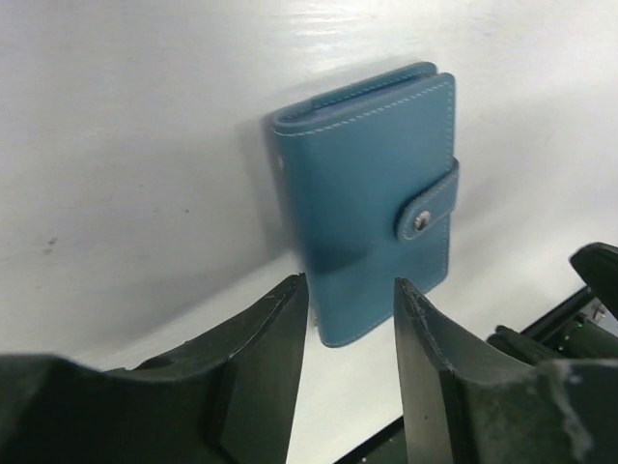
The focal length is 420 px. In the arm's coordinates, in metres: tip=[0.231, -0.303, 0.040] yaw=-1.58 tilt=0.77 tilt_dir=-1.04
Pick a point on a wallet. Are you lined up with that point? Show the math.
Wallet: at (369, 163)
Where the gripper would land if lowered vertically: (328, 265)
Offset right in the image ≈ 0.018 m
Offset up in the image ≈ 0.037 m
Image right, in the arm's axes = (cos(yaw), sin(yaw)) = (cos(-1.58), sin(-1.58)) = (-0.009, -1.000)
Image up, in the arm's axes = (-sin(yaw), cos(yaw)) = (1.000, -0.009)
Move = offset right · image right + offset up · image up = 0.018 · (-0.009, -1.000) + 0.037 · (1.000, -0.009) = (0.037, -0.018) m
Goal = tip + move = (0.231, -0.303) + (0.037, -0.018) = (0.268, -0.321) m
Length of the move = √(0.037² + (-0.018)²) = 0.041 m
Lined up (within 0.02 m)? 0.041 ≥ 0.02, so no
